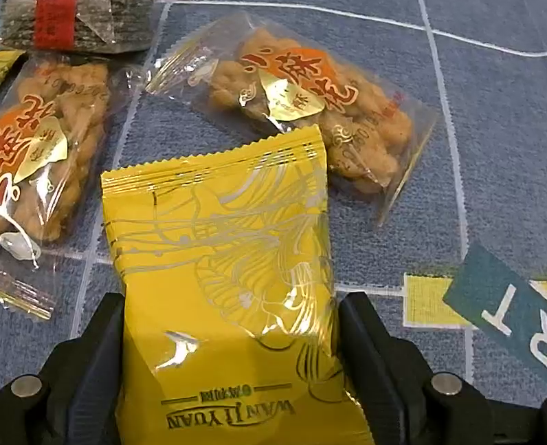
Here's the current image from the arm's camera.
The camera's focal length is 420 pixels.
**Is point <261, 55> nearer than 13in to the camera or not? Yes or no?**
yes

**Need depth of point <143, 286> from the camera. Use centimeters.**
11.0

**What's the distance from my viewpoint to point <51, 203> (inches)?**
4.7

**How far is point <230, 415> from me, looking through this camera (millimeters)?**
99

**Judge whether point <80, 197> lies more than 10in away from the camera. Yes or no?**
no

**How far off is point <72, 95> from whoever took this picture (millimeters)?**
130

